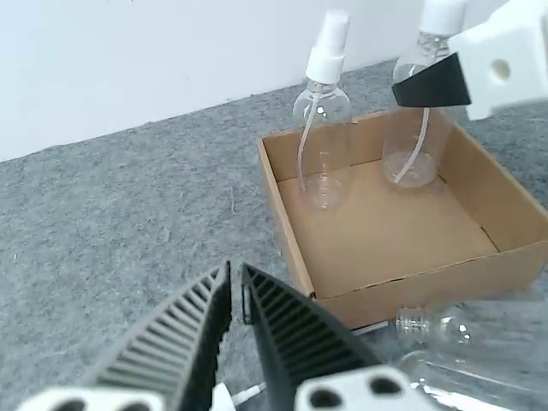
Q1. What's the range from the camera to the spot at pixel [245, 379]?
a: 13.7 cm b: 26.6 cm c: 51.3 cm
A1. b

Q2. Between the spot at pixel [495, 304] and the spot at pixel [245, 379], how far is it?
a: 9.8 cm b: 18.7 cm
A2. b

Q3. Seen from the camera, which is farther off, the spot at pixel [211, 177] or the spot at pixel [26, 288]?
a: the spot at pixel [26, 288] b: the spot at pixel [211, 177]
A3. b

Q4. Distance between the spot at pixel [211, 177] and the spot at pixel [74, 305] please
a: 17.9 cm b: 10.3 cm
A4. a

